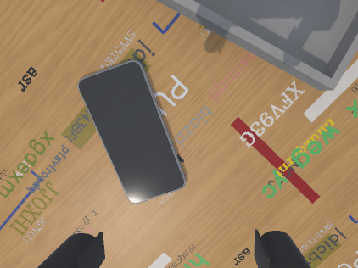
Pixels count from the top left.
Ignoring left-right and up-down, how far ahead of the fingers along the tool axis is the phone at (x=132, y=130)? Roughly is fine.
around 0.17 metres
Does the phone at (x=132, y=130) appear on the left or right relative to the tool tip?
left
